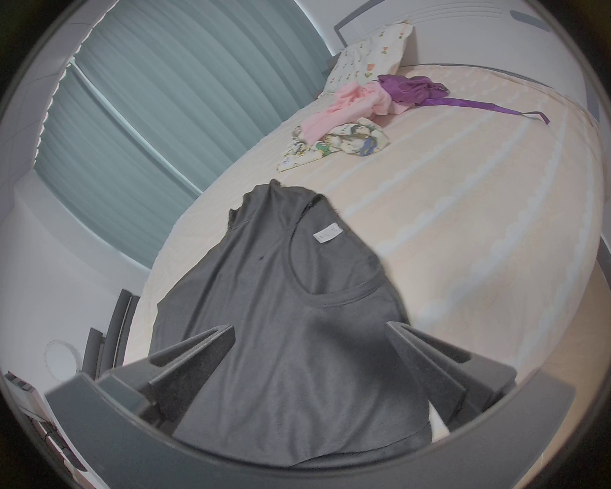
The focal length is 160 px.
Q: Does the spot at (364, 319) appear deeper in the image than the spot at (172, 148)?
A: No.
Q: How big is the depth gap between the spot at (187, 134) and the spot at (364, 287)?
A: ~95.0 cm.
Q: Which one is closer to the lens, the spot at (288, 310) or the spot at (235, 135), in this image?
A: The spot at (288, 310).
